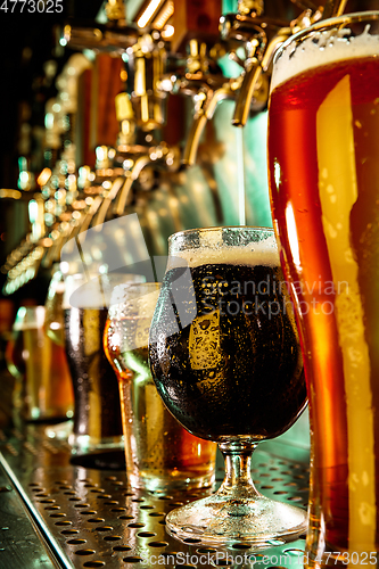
The longest visible dimension of the snifter glass at [229, 372] is 165 mm.
To grasp the snifter glass at [229, 372], the gripper must open about 78 mm.
The span of the foot of beer glass at [237, 509] from edge to edge is 71 mm.
The longest visible dimension of the pint glass of amber beer at [145, 405] is 133 mm.
The straight-line distance between the foot of beer glass at [237, 509] and the pint glass of amber beer at [145, 405] is 131 mm.
The estimated depth of the pint glass of amber beer at [145, 405] from the camera is 610 mm.
From the viewpoint of this photo, the snifter glass at [229, 372] is 492 mm away.
